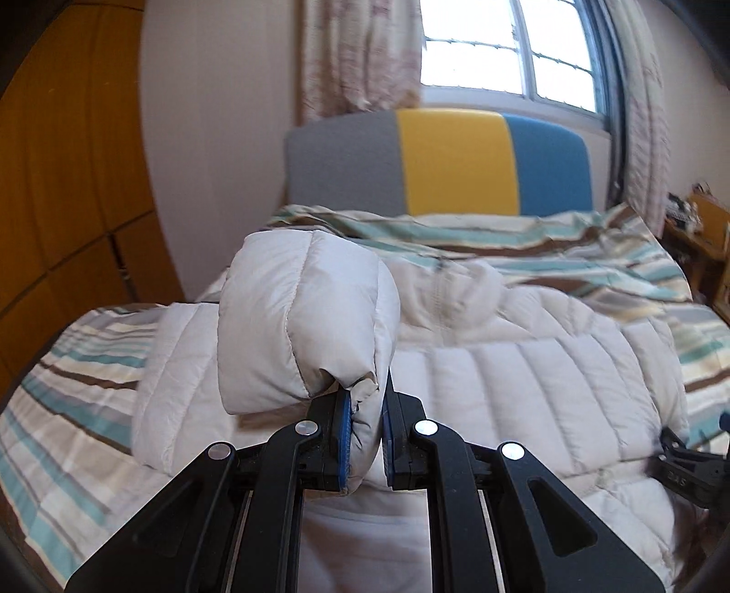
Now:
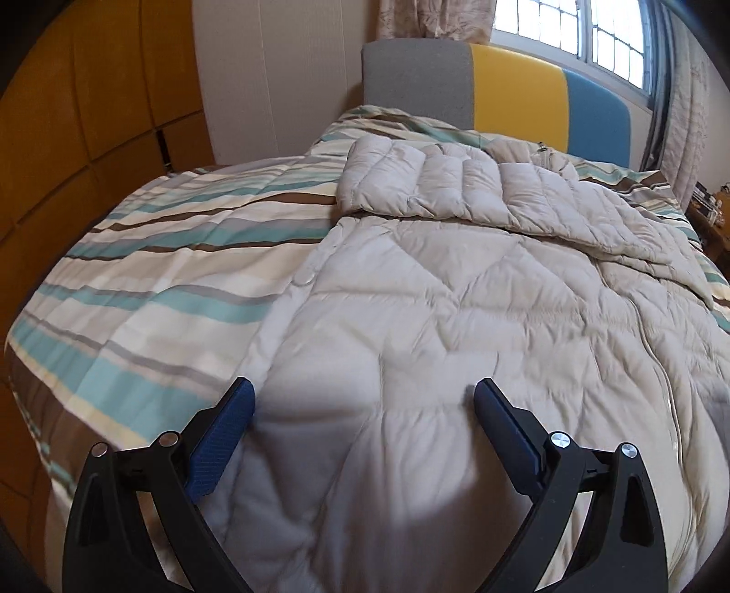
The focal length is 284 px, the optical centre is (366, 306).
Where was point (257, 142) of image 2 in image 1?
[207, 243]
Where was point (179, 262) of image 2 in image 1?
[77, 444]
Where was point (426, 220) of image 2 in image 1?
hidden
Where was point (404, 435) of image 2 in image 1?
out of view
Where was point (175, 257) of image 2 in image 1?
[76, 437]
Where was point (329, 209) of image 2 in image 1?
hidden
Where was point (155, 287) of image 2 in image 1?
[64, 465]
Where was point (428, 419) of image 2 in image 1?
out of view
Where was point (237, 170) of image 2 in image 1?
[139, 320]
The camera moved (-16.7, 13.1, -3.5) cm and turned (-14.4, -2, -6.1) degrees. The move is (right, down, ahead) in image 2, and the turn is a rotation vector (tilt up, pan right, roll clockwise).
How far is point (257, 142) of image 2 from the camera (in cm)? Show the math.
Same point in image 1: (207, 243)
Lens distortion: too large to triangulate
Estimated depth ~ 125.5 cm
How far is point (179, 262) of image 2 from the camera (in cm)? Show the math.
Same point in image 1: (77, 444)
Lens distortion: too large to triangulate
Estimated depth ~ 25.1 cm
